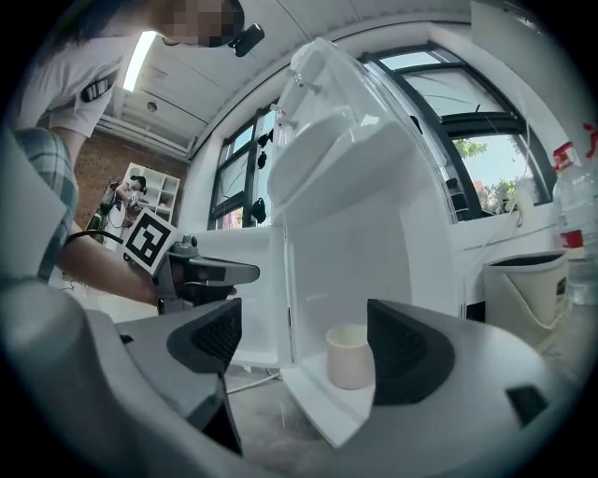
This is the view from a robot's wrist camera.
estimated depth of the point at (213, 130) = 207.9 cm
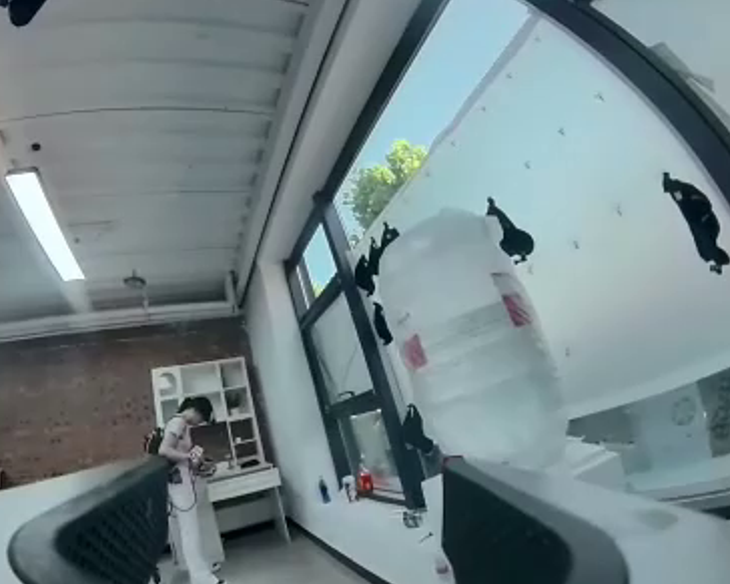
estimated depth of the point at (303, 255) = 288.3 cm
